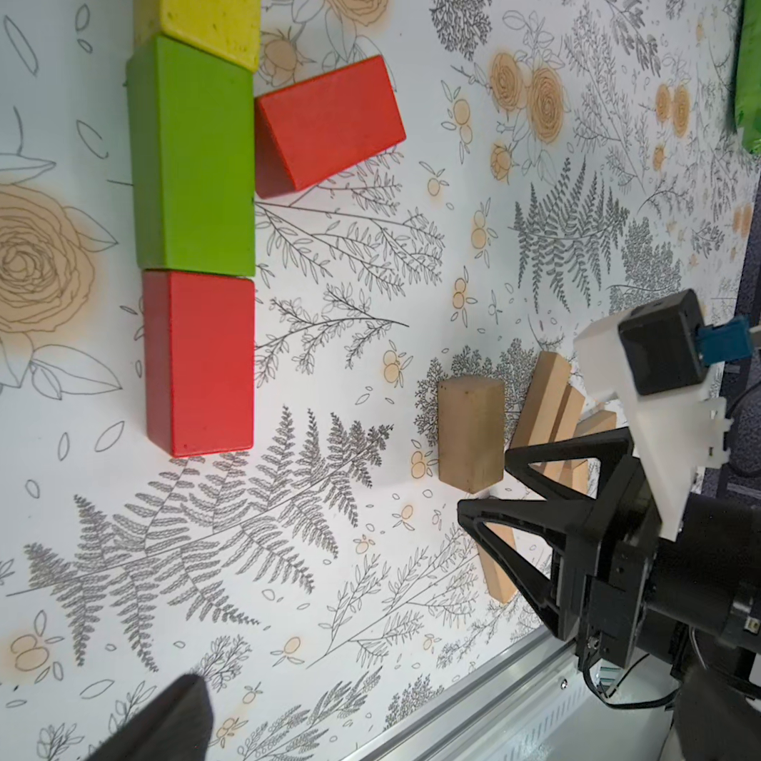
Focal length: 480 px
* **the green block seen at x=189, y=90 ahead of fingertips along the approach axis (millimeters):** 109
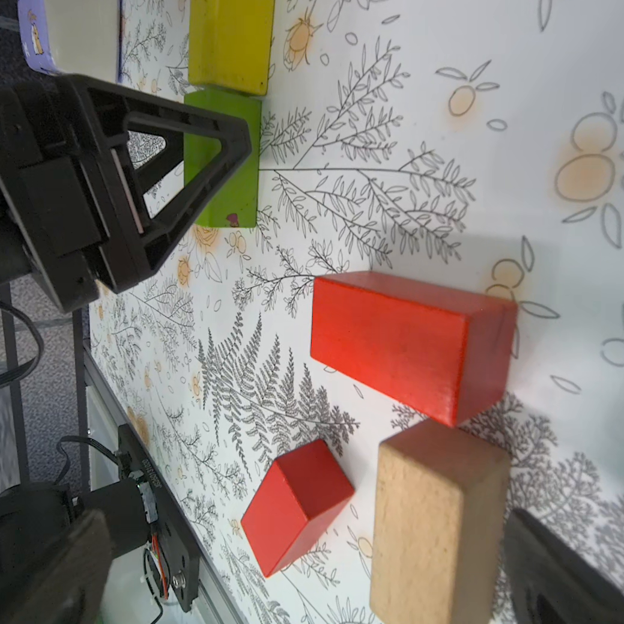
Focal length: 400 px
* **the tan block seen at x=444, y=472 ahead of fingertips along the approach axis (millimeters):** 19
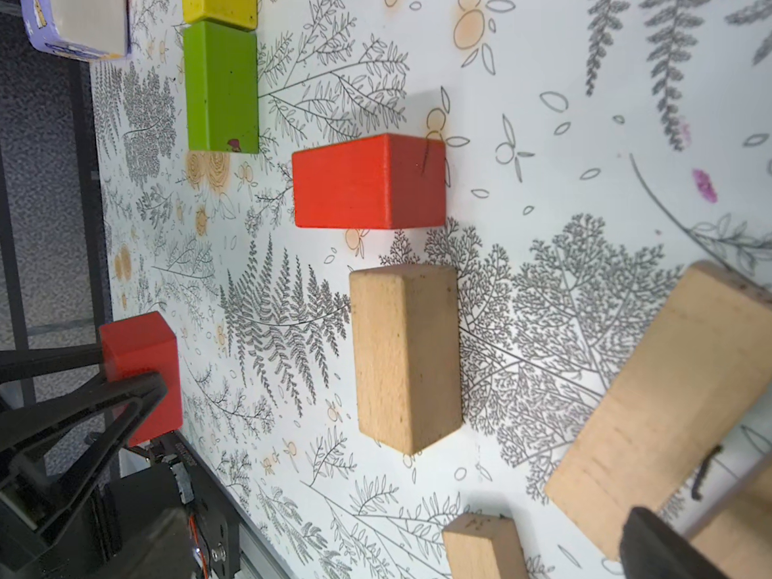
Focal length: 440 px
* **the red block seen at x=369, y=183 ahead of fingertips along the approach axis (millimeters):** 85
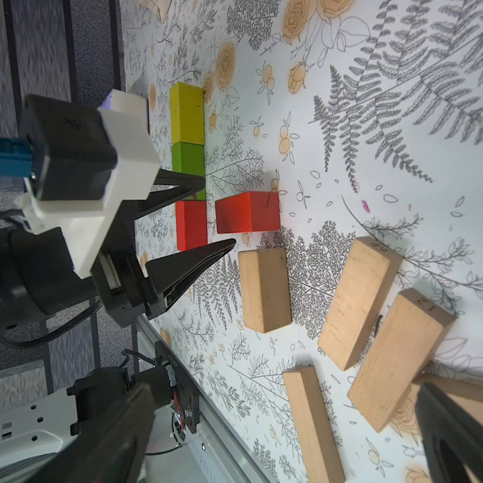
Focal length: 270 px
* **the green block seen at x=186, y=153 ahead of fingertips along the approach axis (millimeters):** 259
